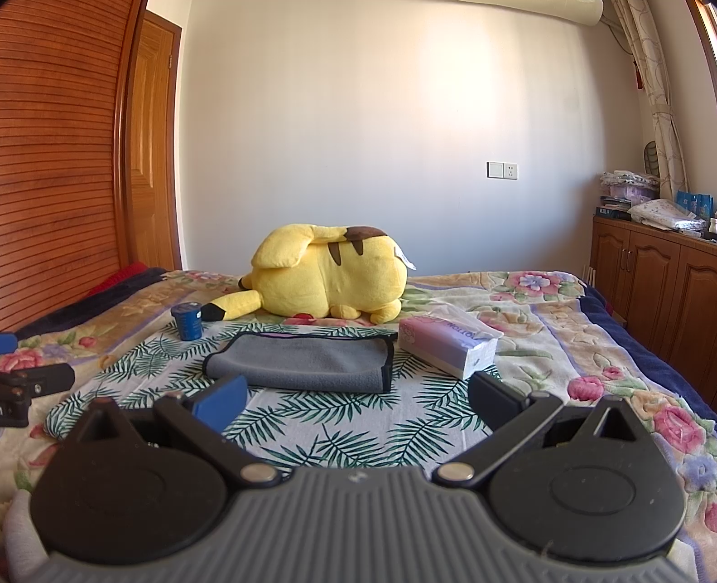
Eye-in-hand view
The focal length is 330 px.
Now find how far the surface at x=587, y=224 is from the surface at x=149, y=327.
I'd say 204.9 centimetres.

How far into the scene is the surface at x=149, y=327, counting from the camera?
The surface at x=149, y=327 sits about 68.7 centimetres away.

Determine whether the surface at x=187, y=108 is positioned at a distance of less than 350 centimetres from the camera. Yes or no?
yes

